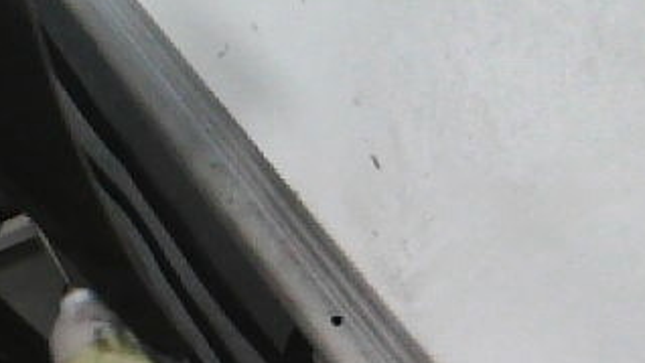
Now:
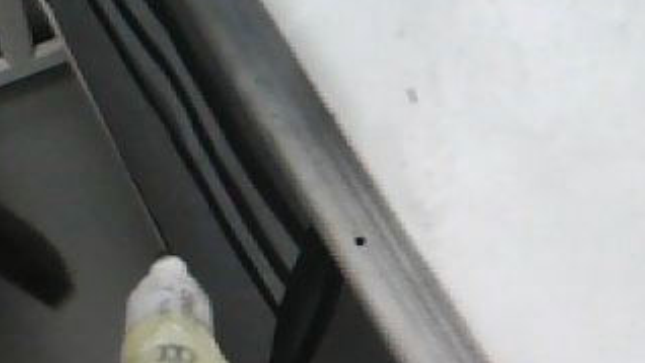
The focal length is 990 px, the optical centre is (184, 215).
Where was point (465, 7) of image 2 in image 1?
[421, 67]
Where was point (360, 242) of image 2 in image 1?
[337, 321]
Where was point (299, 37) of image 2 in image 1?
[253, 121]
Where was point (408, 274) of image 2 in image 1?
[394, 352]
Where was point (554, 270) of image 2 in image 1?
[552, 327]
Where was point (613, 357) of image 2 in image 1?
out of view
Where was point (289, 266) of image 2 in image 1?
out of view
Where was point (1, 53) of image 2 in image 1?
out of view
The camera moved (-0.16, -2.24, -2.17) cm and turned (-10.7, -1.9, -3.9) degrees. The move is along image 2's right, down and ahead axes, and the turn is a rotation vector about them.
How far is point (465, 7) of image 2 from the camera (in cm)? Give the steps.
Match in image 1: (421, 67)
Lens distortion: small
With the camera's turn undone = (421, 67) rotated by (10.7, 1.9, 3.9) degrees = (484, -113)
Disparity in y = -113 − 7 = -120 px
Pixels from centre = -113 − 215 = -328 px
Depth = (focal length × move down − pixels from centre × move ahead) / disparity = (990 × (-2.24) − (-328) × (-2.17)) / (-120) = (-2217.6 − 711.76) / (-120) = -2929.36 / (-120) = 24.4 cm
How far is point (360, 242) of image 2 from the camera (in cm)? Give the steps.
Match in image 1: (337, 321)
Lens distortion: small
With the camera's turn undone = (337, 321) rotated by (10.7, 1.9, 3.9) degrees = (369, 147)
Disparity in y = 147 − 242 = -95 px
Pixels from centre = 147 − 215 = -68 px
Depth = (focal length × move down − pixels from centre × move ahead) / disparity = (990 × (-2.24) − (-68) × (-2.17)) / (-95) = (-2217.6 − 147.56) / (-95) = -2365.16 / (-95) = 24.9 cm
